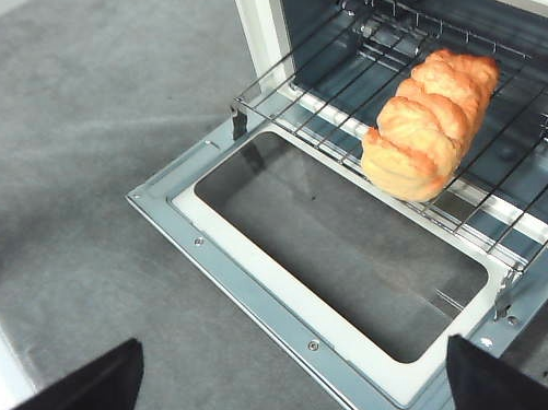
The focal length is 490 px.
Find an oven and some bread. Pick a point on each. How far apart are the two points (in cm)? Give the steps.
Oven: pixel (359, 279), depth ≈ 37.9 cm
Bread: pixel (430, 121), depth ≈ 28.7 cm
Gap in the image plane ≈ 10.4 cm
Depth gap = 37.9 - 28.7 = 9.2 cm
Distance = sqrt(gap in the image plane^2 + depth gap^2) = sqrt(10.4^2 + 9.2^2) = 13.9 cm
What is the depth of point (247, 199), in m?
0.443
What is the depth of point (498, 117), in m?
0.412
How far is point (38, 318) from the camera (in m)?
0.405
